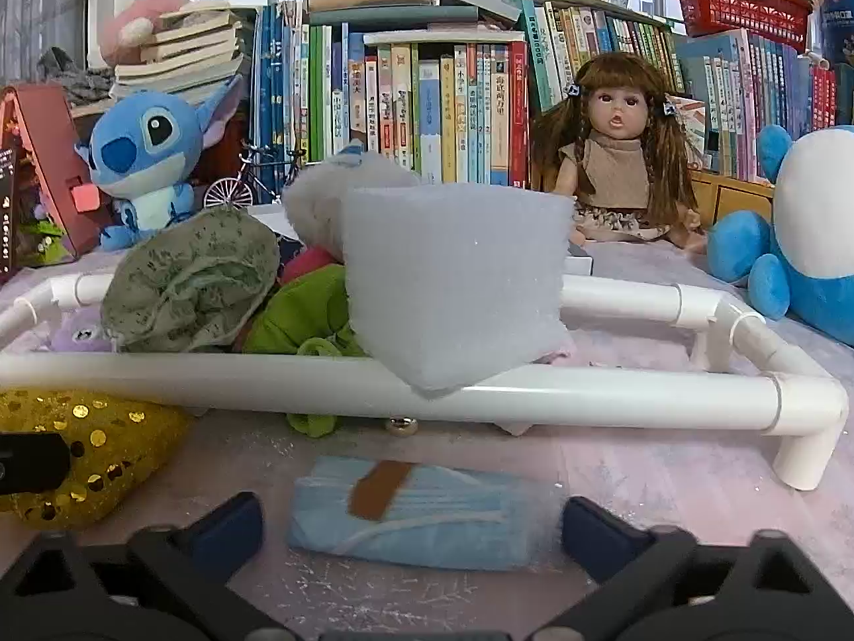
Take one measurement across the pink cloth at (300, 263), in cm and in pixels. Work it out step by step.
True span ≈ 2.2 cm
Edges: (282, 271), (327, 252)
Span in pixels = √((327 − 282)² + (271 − 252)²) = 49 px
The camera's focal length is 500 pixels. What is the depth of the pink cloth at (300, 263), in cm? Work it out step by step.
Distance = focal length × true span ÷ span in pixels = 500 × 2.2 ÷ 49 = 22.4 cm
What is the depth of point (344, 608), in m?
0.13
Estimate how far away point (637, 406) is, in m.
0.15
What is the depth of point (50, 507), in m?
0.13
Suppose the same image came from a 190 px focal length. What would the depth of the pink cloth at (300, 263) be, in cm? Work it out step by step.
Distance = focal length × true span ÷ span in pixels = 190 × 2.2 ÷ 49 = 8.5 cm
